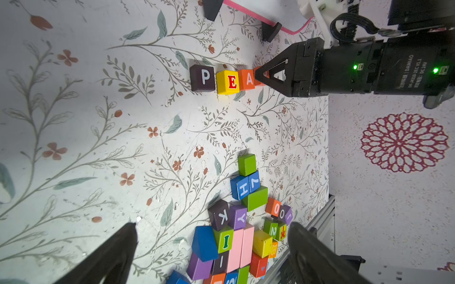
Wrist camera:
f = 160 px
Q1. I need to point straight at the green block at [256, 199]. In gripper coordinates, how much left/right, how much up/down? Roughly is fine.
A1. Go 3 inches to the right and 5 inches down.

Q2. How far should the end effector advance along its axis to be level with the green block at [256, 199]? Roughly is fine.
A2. About 6 inches along the axis.

